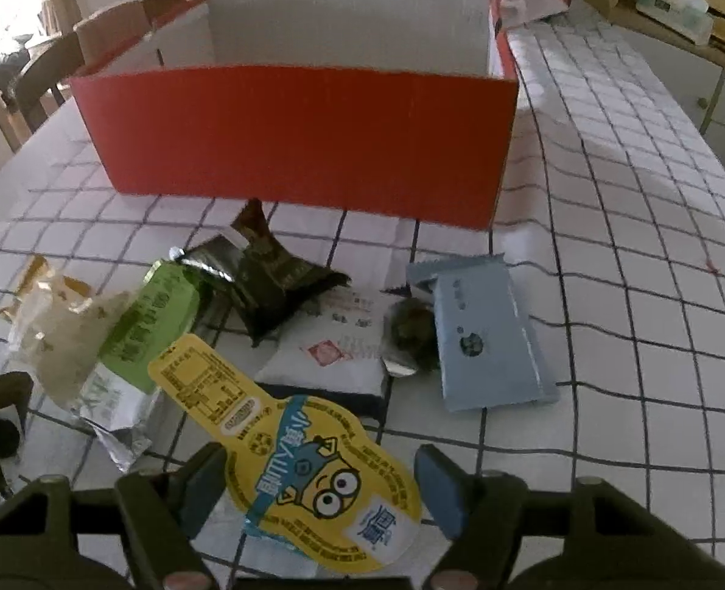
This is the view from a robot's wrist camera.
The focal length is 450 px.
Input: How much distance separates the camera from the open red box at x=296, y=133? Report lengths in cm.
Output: 24.8cm.
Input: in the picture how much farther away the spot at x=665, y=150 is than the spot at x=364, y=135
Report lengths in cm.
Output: 12.9cm.
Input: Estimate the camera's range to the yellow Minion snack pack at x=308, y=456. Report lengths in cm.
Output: 13.8cm.
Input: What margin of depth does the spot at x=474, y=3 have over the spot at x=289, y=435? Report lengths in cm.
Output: 19.4cm.
